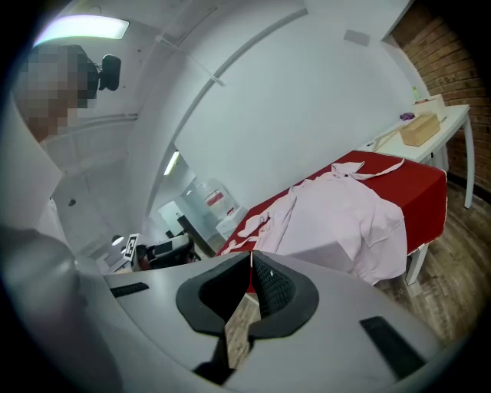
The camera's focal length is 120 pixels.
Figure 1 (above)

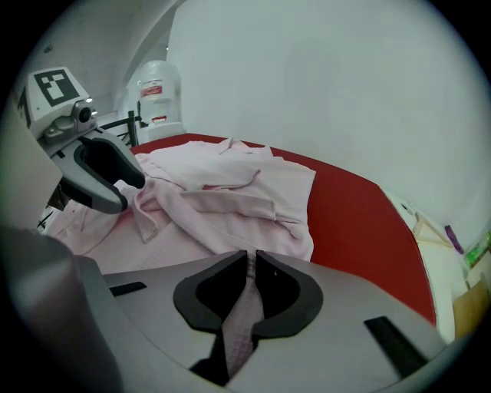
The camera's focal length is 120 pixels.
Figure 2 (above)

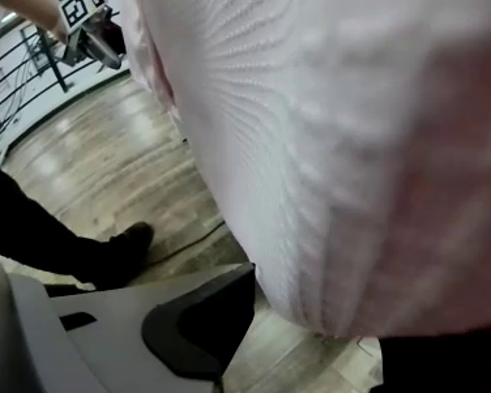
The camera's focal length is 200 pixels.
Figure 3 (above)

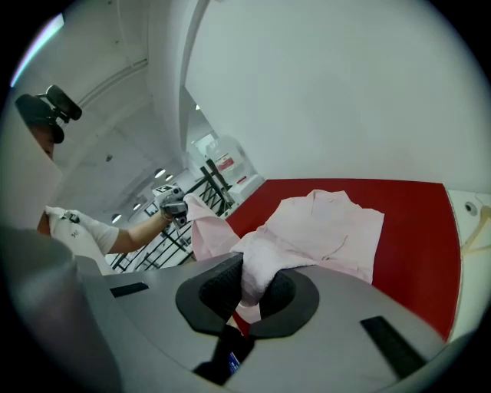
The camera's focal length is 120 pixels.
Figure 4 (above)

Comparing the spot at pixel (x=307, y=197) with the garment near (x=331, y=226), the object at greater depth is the spot at pixel (x=307, y=197).
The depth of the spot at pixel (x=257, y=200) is 34.1 inches.
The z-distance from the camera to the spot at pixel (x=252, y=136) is 33.0 inches.
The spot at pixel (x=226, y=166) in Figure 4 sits 38.1 inches from the camera.
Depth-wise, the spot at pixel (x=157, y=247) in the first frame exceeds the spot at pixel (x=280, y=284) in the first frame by 4.7 inches.
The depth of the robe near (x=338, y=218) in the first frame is 13.4 inches.
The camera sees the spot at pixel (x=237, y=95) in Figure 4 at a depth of 25.4 inches.
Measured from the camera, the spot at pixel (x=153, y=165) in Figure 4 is 147.7 inches away.
